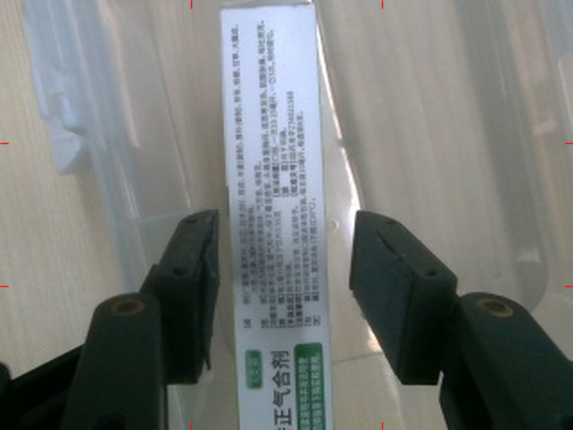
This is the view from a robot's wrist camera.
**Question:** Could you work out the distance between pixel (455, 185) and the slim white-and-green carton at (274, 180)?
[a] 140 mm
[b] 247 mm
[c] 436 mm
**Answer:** [a] 140 mm

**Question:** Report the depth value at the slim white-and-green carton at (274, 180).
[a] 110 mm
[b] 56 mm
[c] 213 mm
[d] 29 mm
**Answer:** [a] 110 mm

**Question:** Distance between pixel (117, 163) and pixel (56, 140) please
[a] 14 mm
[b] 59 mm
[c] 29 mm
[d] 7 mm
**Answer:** [b] 59 mm

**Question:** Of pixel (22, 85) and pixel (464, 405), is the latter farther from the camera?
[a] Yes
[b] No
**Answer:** [b] No

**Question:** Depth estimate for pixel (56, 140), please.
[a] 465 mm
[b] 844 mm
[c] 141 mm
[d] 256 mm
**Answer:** [c] 141 mm

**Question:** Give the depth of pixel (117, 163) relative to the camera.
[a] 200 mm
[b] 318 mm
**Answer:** [a] 200 mm

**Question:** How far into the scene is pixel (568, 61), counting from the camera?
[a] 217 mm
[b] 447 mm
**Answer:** [a] 217 mm

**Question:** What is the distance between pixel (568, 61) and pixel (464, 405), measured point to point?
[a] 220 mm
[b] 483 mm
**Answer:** [a] 220 mm

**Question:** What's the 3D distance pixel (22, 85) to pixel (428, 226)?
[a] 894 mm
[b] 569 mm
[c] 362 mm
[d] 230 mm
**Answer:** [d] 230 mm

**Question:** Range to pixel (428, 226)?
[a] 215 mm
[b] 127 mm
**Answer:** [a] 215 mm

